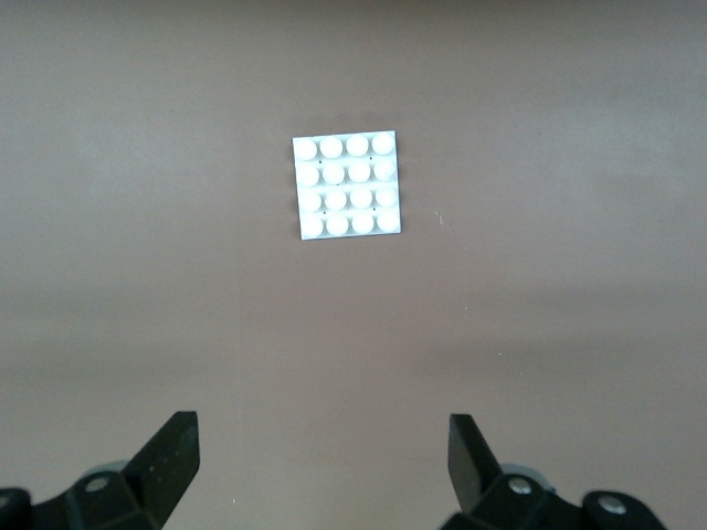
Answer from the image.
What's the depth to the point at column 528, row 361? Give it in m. The range from the camera to the point at column 528, row 361 is 0.573 metres.
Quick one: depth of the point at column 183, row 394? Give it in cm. From where the picture was taken, the point at column 183, row 394 is about 58.0 centimetres away.
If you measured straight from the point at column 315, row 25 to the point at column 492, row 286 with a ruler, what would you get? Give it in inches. Straight-line distance, the point at column 315, row 25 to the point at column 492, row 286: 15.5 inches.
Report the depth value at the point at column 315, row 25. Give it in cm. Relative to the camera, the point at column 315, row 25 sits at a depth of 51.6 centimetres.
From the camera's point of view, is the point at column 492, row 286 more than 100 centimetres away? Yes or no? No
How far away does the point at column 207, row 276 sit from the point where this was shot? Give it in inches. The point at column 207, row 276 sits 22.0 inches from the camera.
